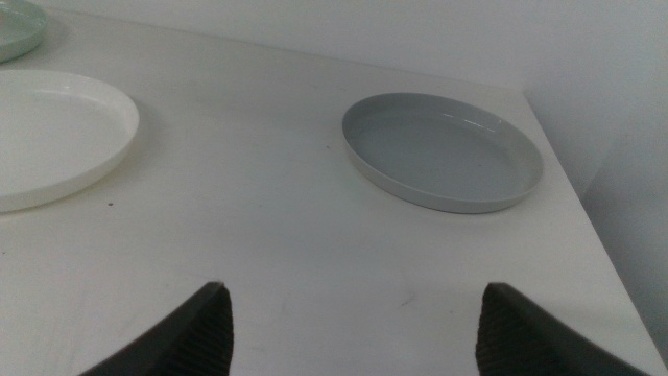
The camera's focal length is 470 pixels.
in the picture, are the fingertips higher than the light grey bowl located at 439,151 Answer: No
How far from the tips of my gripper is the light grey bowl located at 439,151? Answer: About 35.2 cm
